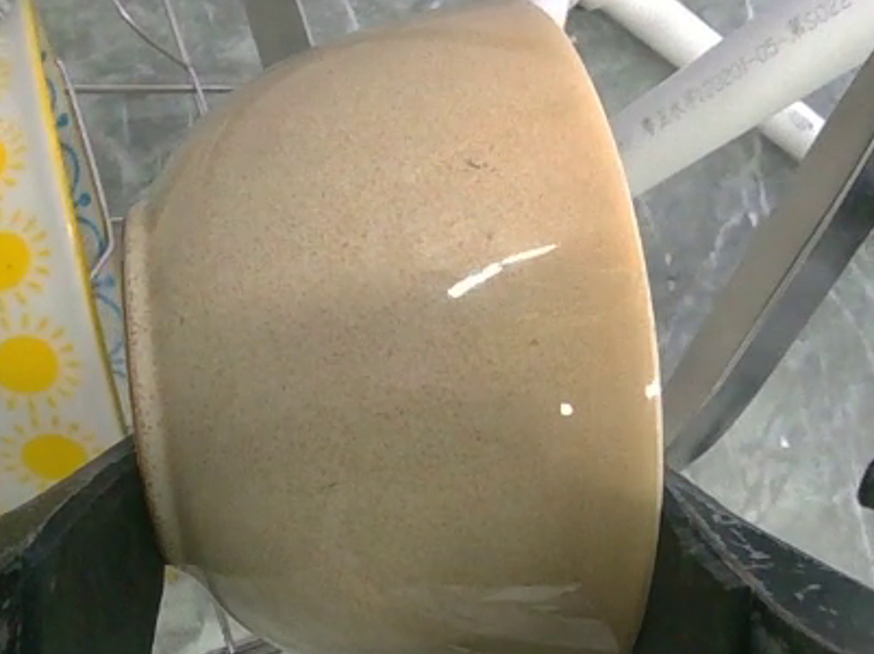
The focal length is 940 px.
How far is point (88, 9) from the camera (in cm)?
32.5
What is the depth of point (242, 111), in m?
0.115
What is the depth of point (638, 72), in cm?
48.1
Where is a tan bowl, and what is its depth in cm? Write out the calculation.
Pixel: (396, 416)
Opposite edges: (133, 369), (653, 336)
Apparent size = √((653 - 133)² + (369 - 336)²) = 521 px
Real size ≈ 6.0 cm
Depth = focal length · real size / apparent size = 940 · 6.0 / 521 = 10.8 cm
